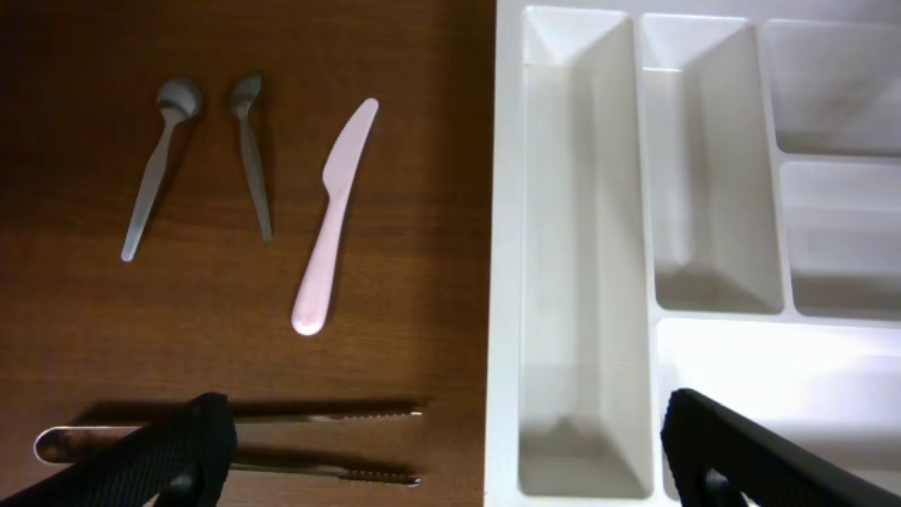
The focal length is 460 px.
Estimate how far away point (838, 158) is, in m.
0.28
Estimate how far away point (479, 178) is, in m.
0.32
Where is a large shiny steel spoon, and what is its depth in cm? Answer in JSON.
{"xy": [179, 100], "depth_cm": 32.3}
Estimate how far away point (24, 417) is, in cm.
28.4
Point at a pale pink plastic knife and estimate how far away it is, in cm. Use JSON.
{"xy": [314, 295], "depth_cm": 30.0}
